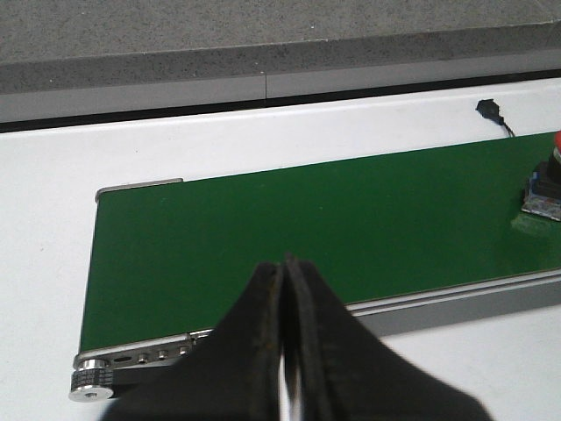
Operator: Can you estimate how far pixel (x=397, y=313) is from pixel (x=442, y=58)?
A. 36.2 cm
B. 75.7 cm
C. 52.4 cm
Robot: A.
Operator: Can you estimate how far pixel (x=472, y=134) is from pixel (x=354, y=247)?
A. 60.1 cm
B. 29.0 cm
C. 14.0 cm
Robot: B.
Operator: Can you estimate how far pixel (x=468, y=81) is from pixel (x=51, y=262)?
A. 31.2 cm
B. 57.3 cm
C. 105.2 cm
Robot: B.
